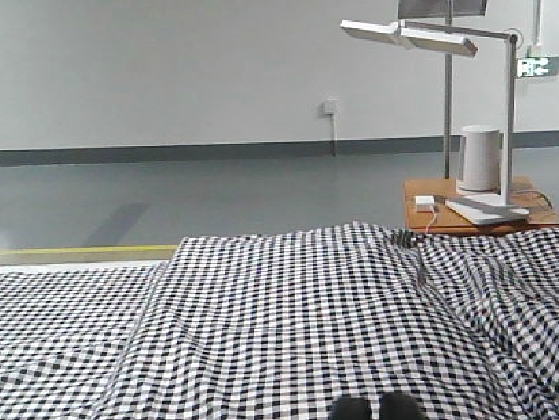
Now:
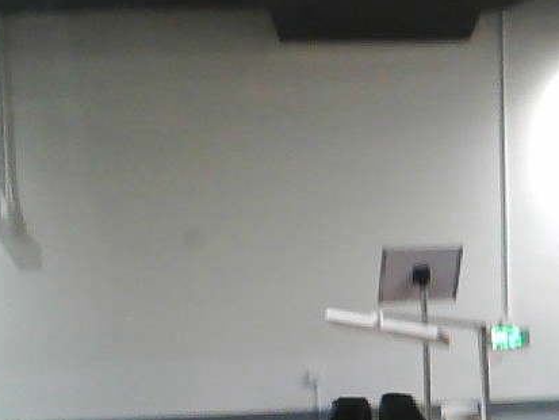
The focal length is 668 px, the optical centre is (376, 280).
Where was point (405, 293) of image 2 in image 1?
[429, 5]
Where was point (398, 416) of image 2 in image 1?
on the gripper
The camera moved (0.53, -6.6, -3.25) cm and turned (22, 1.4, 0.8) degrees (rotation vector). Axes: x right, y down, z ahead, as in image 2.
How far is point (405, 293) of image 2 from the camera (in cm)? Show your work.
In image 1: (429, 5)
Lens distortion: small
With the camera's turn undone = (429, 5) rotated by (-22, -1.4, -0.8) degrees = (407, 275)
Parallax in y = 275 - 293 = -18 px
Pixels from centre = 275 - 280 = -5 px
Depth = (focal length · move down - pixels from centre · move ahead) / parallax = (668 · (-6.6) - (-5) · (-3.25)) / (-18) = (-4408.8 - 16.25) / (-18) = -4425.05 / (-18) = 245.8 cm
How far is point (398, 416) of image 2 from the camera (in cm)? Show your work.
In image 1: it moves with the camera, so can't triangulate
Depth ≈ 11.2 cm
